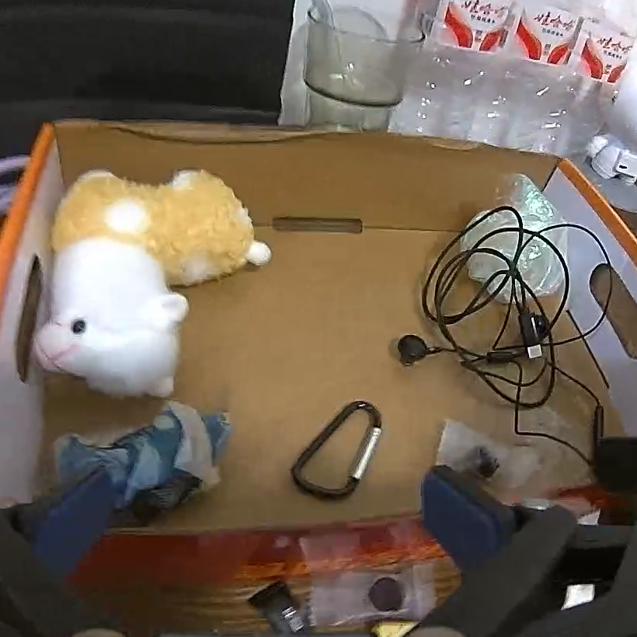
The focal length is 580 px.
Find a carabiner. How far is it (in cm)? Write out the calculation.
Position in the image: (356, 406)
Endpoints: (320, 433), (365, 472)
Apparent span = sqrt((365 - 320)**2 + (472 - 433)**2) = 60 px
Actual span ~ 2.7 cm
Depth = focal length * actual span / apparent span = 580 * 2.7 / 60 = 26.1 cm
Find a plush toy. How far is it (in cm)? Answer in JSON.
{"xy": [127, 241], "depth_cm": 25.9}
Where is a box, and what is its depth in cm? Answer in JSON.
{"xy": [292, 339], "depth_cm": 29.6}
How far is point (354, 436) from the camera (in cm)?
26.2
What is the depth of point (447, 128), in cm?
42.4
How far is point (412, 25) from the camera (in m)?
0.386
